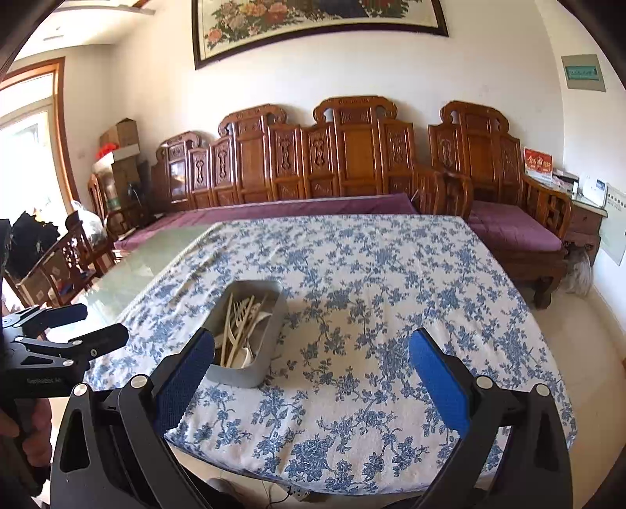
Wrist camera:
the point at 306,287 range from camera ... 53.2 centimetres
the tray located at 250,371 to the point at 306,287 dist ... 25.6 centimetres
the point at 491,186 to the point at 122,147 dist ... 293.9 centimetres
the point at 122,147 vs the tray located at 250,371 closest ... the tray located at 250,371
depth to the point at 336,376 ... 33.3 centimetres
the point at 244,152 to the point at 326,434 straight line ... 167.6 centimetres
Euclidean distance the point at 336,376 to the point at 177,177 ... 200.0 centimetres
closer: the point at 326,434 or the point at 491,186 ... the point at 326,434
